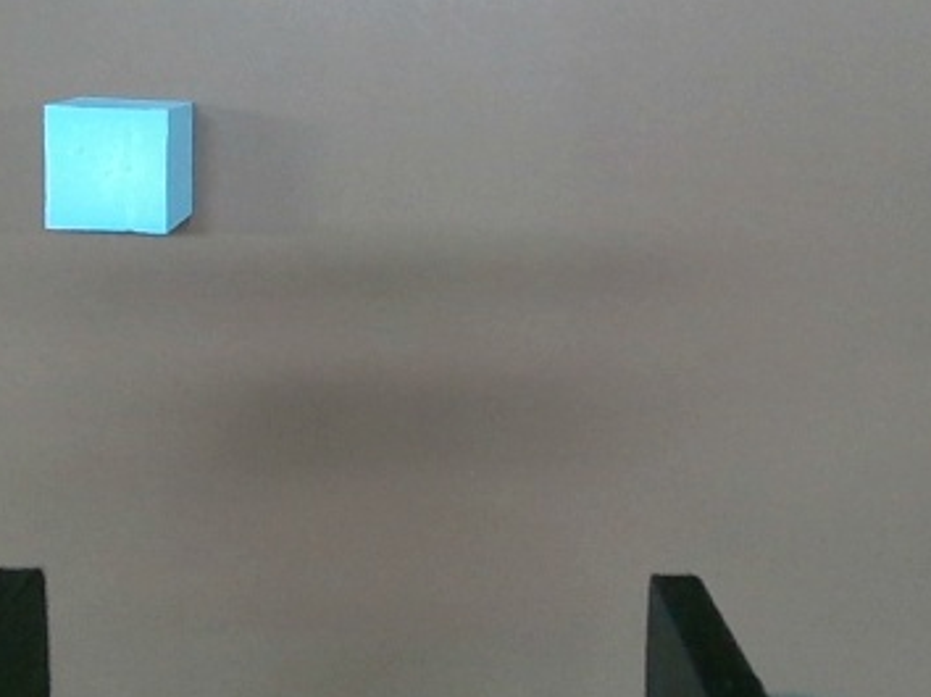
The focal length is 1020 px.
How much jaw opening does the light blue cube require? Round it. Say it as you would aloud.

seven centimetres

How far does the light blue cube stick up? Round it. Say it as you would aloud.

five centimetres

